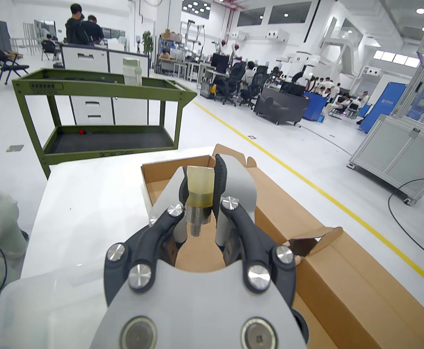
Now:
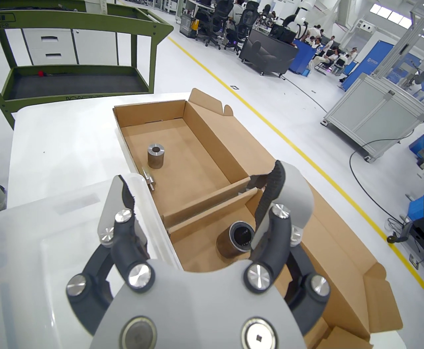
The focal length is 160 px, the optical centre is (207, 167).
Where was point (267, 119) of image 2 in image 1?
[288, 165]
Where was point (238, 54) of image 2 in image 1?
[252, 108]
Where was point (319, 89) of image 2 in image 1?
[337, 133]
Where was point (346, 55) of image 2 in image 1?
[358, 99]
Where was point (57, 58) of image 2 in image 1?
[97, 119]
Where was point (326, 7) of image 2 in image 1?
[330, 61]
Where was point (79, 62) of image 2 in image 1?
[115, 122]
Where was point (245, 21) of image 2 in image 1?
[257, 82]
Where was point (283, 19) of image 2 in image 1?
[291, 77]
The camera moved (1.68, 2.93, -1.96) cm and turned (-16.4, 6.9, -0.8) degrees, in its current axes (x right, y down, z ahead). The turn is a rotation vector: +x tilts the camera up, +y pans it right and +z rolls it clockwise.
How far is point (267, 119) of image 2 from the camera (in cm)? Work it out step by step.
Same point in image 1: (288, 165)
Lens distortion: small
Corrected for the turn = (288, 165) rotated by (16.4, -6.9, 0.8) degrees = (268, 120)
Parallax in x = 268 - 267 = 1 px, too small to triangulate
Depth ≈ 204.4 cm
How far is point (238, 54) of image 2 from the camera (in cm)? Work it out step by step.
Same point in image 1: (252, 108)
Lens distortion: too large to triangulate
Depth ≈ 397.7 cm
